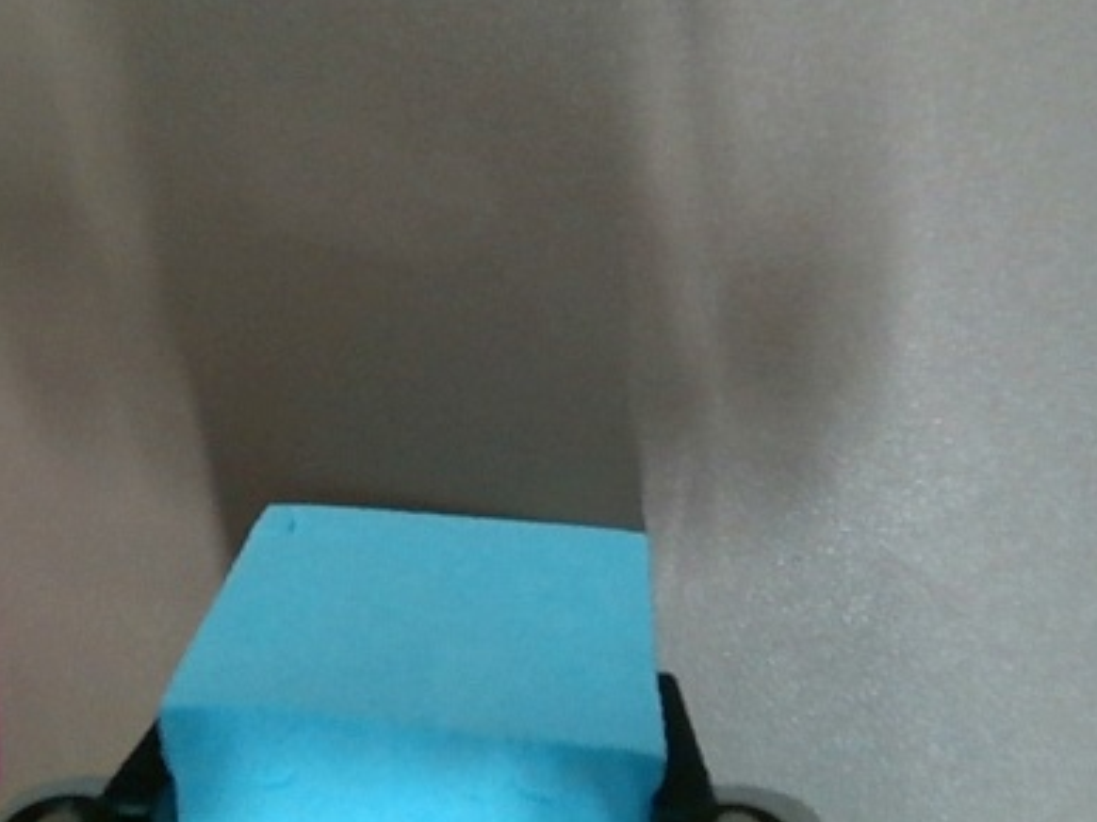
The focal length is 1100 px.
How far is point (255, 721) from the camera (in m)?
0.123
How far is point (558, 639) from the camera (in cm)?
13.9
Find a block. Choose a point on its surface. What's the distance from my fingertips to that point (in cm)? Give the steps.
Where the fingertips would meet: at (432, 759), depth: about 16.4 cm
Block: at (414, 713), depth: about 12.3 cm
Ahead = object depth - fingertip depth = 12.3 - 16.4 = -4.1 cm
Right of the fingertips: about 0.1 cm
Down from the fingertips: about -2.1 cm
Total distance = sqrt(ahead^2 + right^2 + down^2) = sqrt((-4.1)^2 + 0.1^2 + (-2.1)^2) = 4.6 cm
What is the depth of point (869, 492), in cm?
16.6
